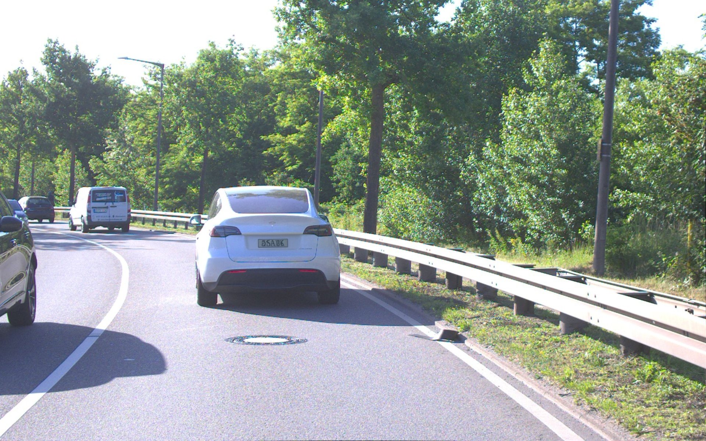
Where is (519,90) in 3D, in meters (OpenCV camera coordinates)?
(5.17, -3.82, 38.53)

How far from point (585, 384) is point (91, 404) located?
3625 millimetres

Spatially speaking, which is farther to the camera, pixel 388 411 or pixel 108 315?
pixel 108 315

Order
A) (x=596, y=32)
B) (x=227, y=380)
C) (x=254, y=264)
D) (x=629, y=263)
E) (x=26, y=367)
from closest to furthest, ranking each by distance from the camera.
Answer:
(x=227, y=380)
(x=26, y=367)
(x=254, y=264)
(x=629, y=263)
(x=596, y=32)

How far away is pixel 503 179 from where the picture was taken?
3494 centimetres

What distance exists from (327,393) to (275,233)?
6.33 meters

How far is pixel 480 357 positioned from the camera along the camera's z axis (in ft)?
38.3

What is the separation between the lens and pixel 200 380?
33.8 feet

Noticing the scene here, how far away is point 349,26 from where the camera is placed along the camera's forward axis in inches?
987

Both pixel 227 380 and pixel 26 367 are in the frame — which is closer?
pixel 227 380

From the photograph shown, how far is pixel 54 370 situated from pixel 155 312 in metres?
5.34

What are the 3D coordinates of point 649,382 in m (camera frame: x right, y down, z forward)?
(2.12, 1.17, 8.91)

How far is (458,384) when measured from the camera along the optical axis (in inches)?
399

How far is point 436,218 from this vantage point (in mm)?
38261

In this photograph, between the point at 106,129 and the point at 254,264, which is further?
the point at 106,129

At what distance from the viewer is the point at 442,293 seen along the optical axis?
691 inches

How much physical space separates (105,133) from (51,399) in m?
64.9

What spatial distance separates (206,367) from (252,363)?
0.44 m

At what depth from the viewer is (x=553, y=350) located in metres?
11.3

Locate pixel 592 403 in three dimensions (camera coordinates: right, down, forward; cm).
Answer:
(167, 128, 868)

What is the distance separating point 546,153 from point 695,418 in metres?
25.6

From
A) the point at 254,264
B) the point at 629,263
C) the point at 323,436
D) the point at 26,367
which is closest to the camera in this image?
the point at 323,436

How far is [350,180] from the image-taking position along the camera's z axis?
7860 centimetres
